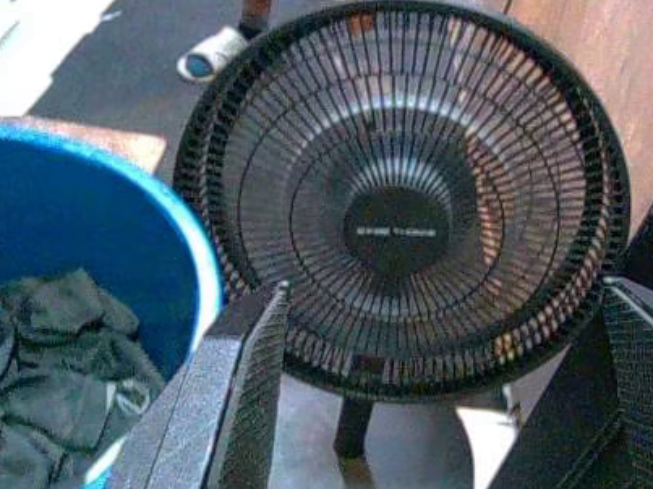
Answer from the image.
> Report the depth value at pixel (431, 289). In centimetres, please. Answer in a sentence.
Pixel (431, 289) sits 53.2 centimetres from the camera.
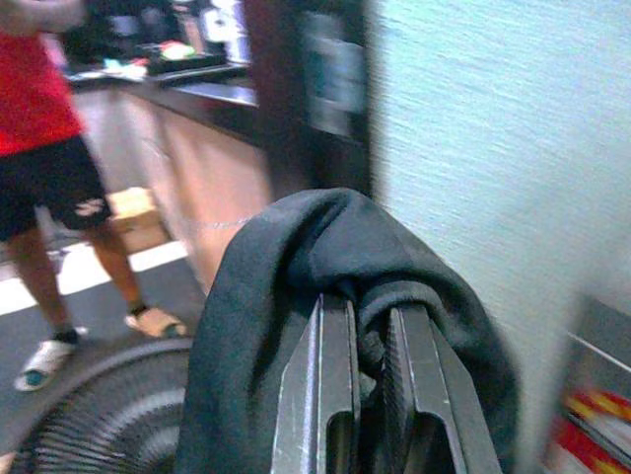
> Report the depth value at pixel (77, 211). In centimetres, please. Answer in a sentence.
Pixel (77, 211) sits 113.3 centimetres from the camera.
